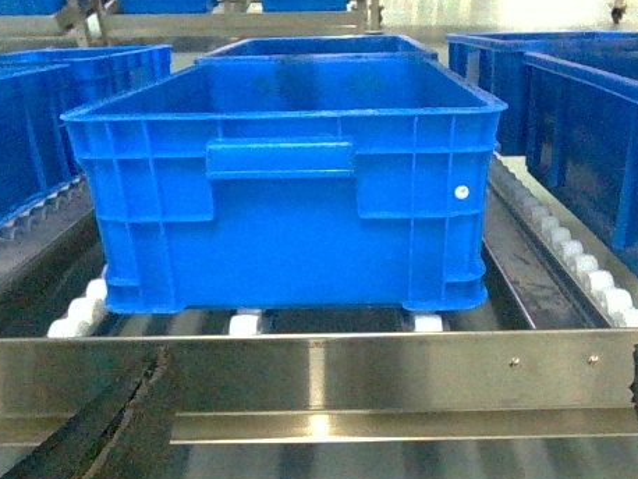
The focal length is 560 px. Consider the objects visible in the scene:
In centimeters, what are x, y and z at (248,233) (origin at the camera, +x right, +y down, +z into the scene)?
(-5.3, -0.5, 42.8)

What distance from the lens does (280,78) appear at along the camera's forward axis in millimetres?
789

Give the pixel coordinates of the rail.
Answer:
[336,386]

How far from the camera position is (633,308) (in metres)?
0.442

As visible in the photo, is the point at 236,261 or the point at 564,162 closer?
the point at 236,261

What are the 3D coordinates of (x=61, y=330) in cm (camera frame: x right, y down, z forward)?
(-20.6, 7.4, 45.9)

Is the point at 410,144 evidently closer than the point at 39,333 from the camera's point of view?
Yes

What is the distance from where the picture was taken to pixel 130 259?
0.443m

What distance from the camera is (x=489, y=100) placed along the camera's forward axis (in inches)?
16.47

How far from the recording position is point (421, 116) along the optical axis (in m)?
0.380

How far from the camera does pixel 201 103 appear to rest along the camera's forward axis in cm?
75.2

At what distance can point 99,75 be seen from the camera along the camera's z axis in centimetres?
88.9

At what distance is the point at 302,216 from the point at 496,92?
0.565 meters

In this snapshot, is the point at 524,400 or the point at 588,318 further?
the point at 588,318

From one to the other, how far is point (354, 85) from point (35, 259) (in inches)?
18.34

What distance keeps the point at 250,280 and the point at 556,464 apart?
520 millimetres

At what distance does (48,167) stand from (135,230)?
422 millimetres

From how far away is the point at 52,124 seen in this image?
788 mm
